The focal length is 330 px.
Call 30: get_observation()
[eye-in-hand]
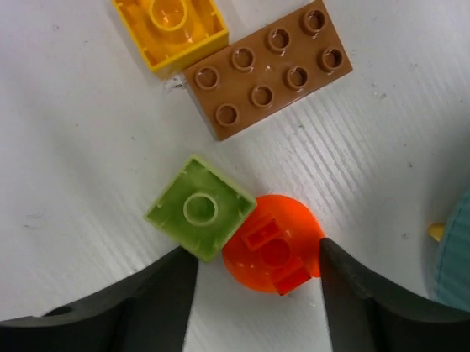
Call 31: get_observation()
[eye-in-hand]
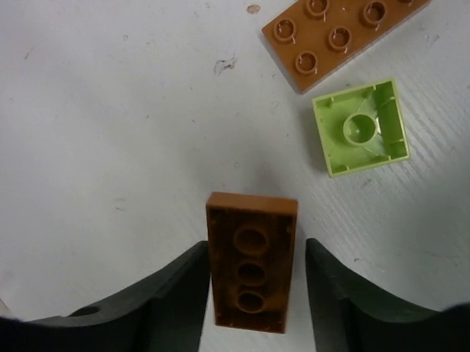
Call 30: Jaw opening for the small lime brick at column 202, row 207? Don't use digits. Three centimetres.
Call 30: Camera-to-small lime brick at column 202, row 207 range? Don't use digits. Thirteen centimetres.
